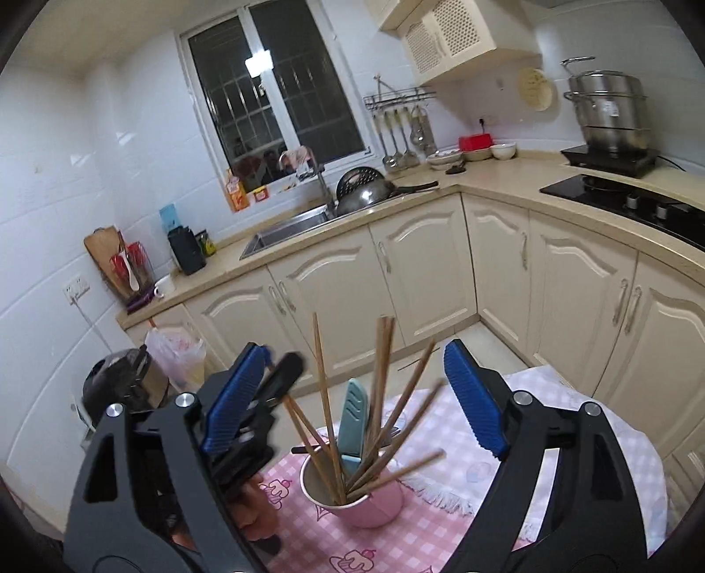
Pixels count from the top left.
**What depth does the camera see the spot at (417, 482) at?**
245 mm.

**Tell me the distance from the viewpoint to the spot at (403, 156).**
The spot at (403, 156) sits about 1519 mm away.

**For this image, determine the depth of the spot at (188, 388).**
Estimated at 984 mm.

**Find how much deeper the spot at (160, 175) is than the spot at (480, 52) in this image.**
455 mm.

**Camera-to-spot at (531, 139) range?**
1093 mm from the camera.

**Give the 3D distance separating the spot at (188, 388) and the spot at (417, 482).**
I'd say 1146 mm.

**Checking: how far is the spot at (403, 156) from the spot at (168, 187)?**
It's about 1422 mm.

